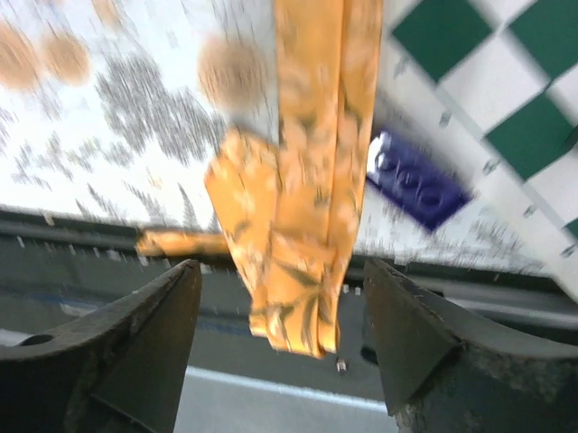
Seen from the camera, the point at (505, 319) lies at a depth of 26cm.
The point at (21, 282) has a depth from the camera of 35cm.
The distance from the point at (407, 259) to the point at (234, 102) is 15cm.
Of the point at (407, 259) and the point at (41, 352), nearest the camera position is the point at (41, 352).
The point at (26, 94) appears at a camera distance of 25cm.
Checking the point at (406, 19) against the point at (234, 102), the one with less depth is the point at (406, 19).
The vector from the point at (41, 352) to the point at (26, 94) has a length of 25cm.
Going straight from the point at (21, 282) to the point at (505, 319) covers 40cm.
